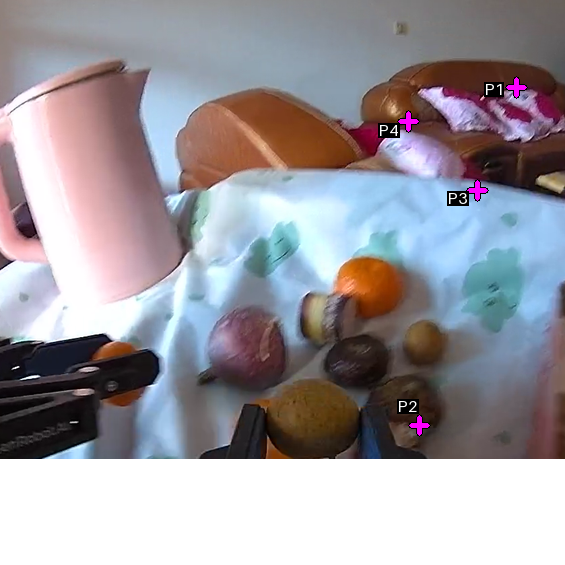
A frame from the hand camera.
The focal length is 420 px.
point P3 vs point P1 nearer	point P3
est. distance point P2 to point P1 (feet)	11
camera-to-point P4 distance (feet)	8
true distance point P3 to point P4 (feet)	7
